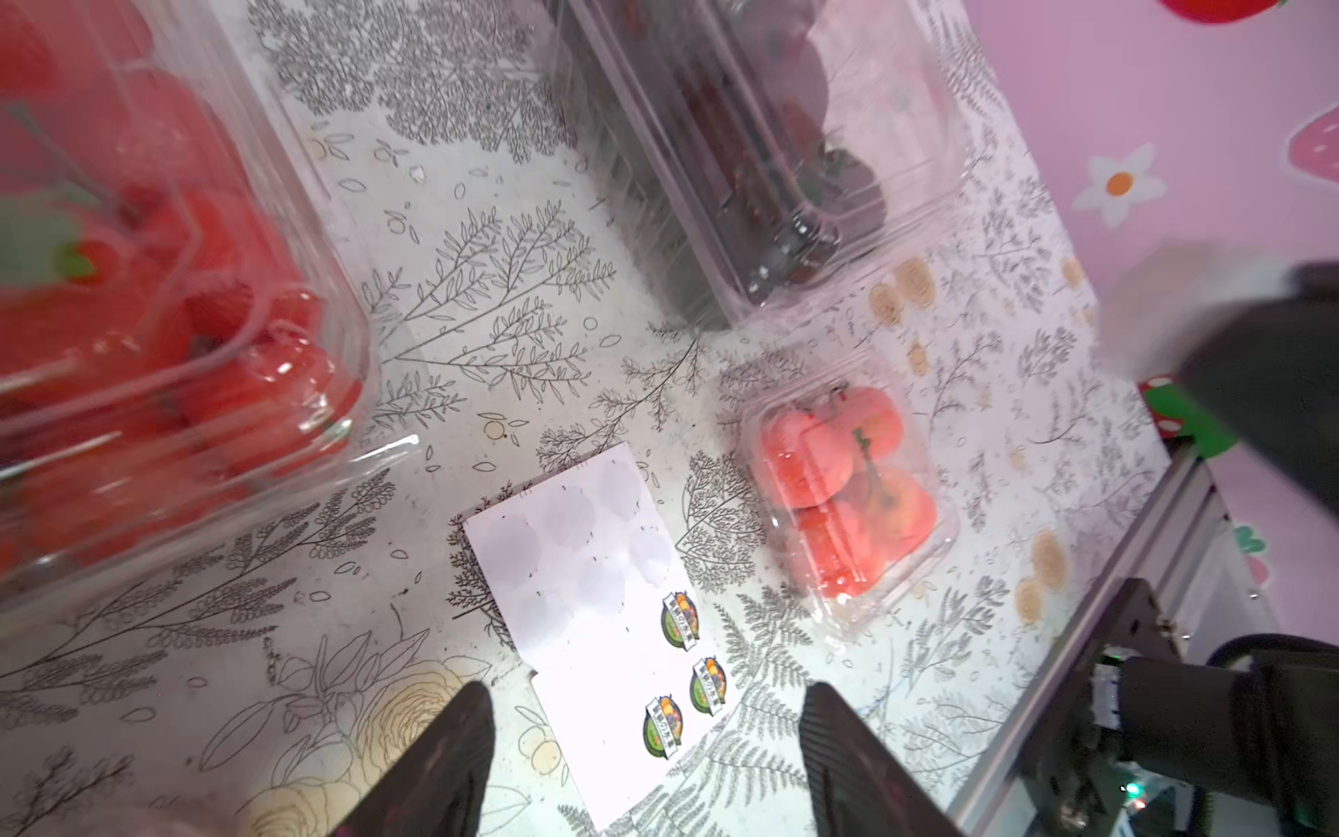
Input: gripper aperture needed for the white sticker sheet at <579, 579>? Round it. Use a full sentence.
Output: The white sticker sheet at <579, 579> measures 7 centimeters across.
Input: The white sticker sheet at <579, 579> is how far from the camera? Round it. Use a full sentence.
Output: The camera is separated from the white sticker sheet at <579, 579> by 18 centimeters.
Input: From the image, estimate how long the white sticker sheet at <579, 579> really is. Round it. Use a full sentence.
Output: Measured along its longest side, the white sticker sheet at <579, 579> is about 12 centimeters.
